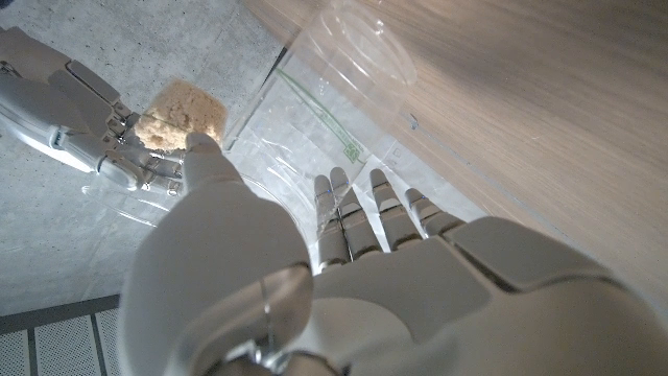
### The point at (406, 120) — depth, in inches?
Its depth is about 16.5 inches.

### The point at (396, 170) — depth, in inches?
Its depth is about 26.6 inches.

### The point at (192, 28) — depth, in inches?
Its depth is about 31.4 inches.

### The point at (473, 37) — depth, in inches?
Its depth is about 5.6 inches.

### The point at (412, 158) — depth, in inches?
Its depth is about 26.0 inches.

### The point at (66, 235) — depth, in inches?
Its depth is about 37.6 inches.

